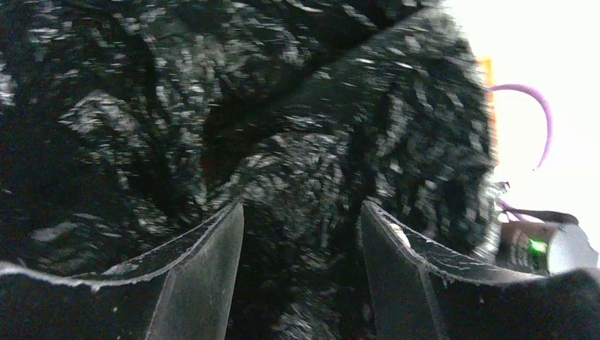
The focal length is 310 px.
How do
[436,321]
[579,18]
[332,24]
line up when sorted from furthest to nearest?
1. [579,18]
2. [332,24]
3. [436,321]

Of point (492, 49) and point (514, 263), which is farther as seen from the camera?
point (492, 49)

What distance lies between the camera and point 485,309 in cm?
4.9

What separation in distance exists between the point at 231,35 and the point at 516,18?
604 mm

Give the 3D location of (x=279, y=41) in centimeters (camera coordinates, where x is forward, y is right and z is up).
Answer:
(18.2, -1.5, 7.7)

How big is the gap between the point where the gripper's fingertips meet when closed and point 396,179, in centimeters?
7.9

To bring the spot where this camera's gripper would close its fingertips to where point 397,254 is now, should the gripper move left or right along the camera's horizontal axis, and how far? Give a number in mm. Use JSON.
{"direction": "right", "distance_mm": 28}

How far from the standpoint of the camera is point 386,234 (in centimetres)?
10.1

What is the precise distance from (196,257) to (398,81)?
0.145m

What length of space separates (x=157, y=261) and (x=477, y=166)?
15.6 centimetres

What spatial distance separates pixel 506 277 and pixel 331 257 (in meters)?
0.155

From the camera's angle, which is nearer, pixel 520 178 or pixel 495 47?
pixel 495 47

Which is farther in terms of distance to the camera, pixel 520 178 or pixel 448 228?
pixel 520 178

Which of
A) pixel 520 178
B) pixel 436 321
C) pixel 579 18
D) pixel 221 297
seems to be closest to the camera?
pixel 436 321

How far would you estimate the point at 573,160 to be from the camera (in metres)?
0.576

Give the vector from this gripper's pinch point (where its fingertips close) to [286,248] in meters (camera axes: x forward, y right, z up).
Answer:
(0.064, -0.011, -0.036)

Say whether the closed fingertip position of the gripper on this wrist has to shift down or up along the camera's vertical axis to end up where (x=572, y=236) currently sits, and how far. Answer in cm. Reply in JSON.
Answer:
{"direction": "down", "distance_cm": 3.3}

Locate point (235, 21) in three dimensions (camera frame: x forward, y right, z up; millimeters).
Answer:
(176, -40, 86)

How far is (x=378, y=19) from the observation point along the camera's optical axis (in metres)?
0.151

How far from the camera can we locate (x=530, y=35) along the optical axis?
54.9 centimetres

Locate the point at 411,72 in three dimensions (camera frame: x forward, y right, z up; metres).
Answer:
(0.165, 0.058, 0.053)

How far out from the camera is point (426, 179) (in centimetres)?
18.3

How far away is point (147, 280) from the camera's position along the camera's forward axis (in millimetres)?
62

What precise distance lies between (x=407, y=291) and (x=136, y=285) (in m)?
0.063

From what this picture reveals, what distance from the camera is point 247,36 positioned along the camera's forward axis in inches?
7.14

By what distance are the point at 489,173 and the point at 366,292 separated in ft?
0.353

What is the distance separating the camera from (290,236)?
216 mm
